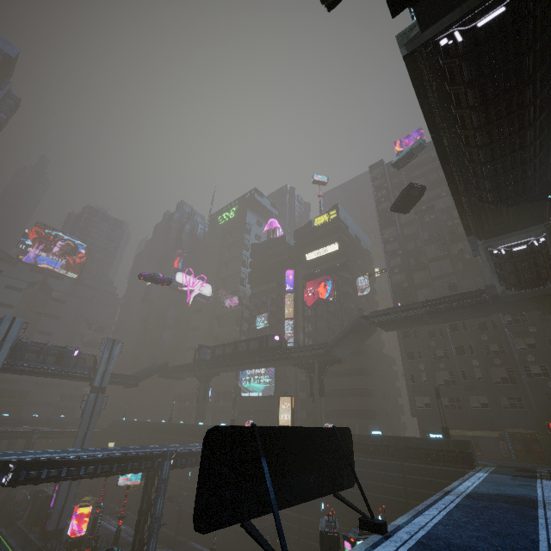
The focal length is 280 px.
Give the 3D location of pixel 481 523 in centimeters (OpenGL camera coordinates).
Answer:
(743, -891, -992)

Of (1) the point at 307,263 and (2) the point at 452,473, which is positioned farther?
(1) the point at 307,263

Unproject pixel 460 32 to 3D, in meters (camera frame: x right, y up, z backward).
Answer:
(7.21, 9.49, -10.75)

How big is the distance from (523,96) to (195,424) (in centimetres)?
5819

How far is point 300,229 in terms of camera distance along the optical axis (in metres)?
64.0

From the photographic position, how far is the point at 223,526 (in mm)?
6297

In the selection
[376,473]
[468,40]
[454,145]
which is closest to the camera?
[468,40]

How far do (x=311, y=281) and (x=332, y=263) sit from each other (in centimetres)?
630

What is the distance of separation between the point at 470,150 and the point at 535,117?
2.65 metres

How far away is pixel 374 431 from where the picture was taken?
30.7 meters

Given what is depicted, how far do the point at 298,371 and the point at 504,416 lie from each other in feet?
107

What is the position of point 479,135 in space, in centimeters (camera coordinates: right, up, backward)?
(1023, 700, -1378)

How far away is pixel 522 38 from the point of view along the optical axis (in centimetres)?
1021

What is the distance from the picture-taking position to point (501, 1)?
9938mm

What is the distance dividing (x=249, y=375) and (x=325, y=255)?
2920cm

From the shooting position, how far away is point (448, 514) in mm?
10766

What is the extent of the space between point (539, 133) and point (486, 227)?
9.23 meters

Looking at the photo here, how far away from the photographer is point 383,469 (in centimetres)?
2705

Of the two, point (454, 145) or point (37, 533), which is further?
point (37, 533)

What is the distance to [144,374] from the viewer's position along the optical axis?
53375 millimetres

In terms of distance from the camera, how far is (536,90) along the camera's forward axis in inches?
470

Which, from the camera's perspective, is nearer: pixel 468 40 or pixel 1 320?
pixel 468 40

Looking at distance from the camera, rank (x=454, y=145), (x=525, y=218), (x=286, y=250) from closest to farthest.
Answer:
(x=454, y=145) → (x=525, y=218) → (x=286, y=250)
